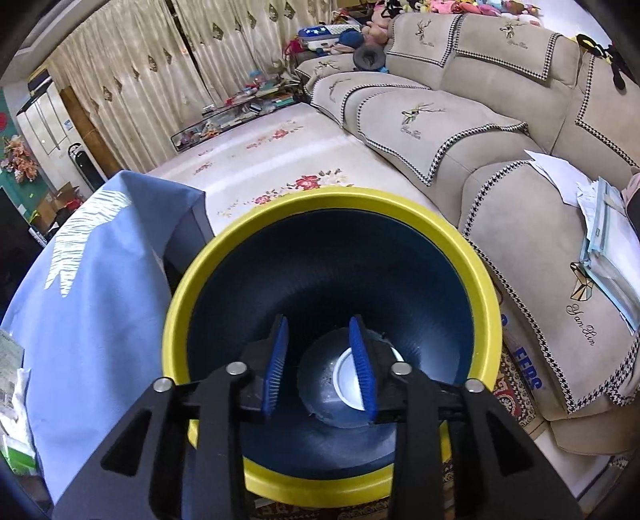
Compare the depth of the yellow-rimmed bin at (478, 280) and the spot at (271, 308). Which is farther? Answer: spot at (271, 308)
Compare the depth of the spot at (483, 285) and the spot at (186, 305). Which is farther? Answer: spot at (186, 305)
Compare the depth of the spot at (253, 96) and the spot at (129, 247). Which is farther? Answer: spot at (253, 96)
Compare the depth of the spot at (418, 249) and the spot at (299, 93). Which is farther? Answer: spot at (299, 93)
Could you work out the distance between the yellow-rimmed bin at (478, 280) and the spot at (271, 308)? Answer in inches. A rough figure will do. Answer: 7
